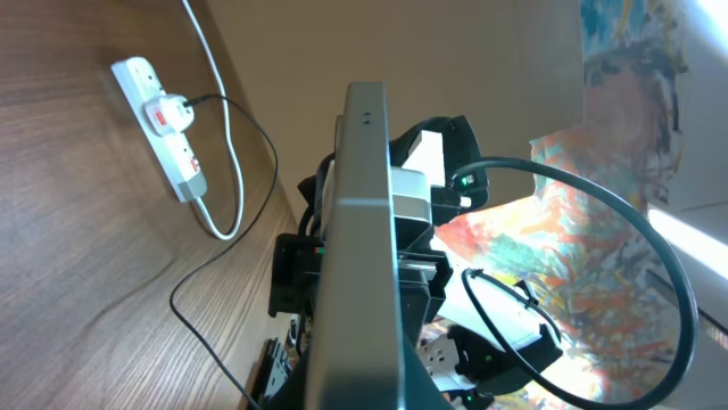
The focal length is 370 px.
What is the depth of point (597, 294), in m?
3.357
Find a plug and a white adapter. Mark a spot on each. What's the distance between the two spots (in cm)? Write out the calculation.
Plug: pixel (171, 115), depth ≈ 47.8 cm
White adapter: pixel (142, 89), depth ≈ 48.0 cm
Offset across the image ≈ 5.2 cm
Depth offset = 48.0 - 47.8 = 0.2 cm
Total distance = sqrt(offset across the image^2 + depth offset^2) = sqrt(5.2^2 + 0.2^2) = 5.2 cm
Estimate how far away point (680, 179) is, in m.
2.524
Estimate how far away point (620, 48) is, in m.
2.401
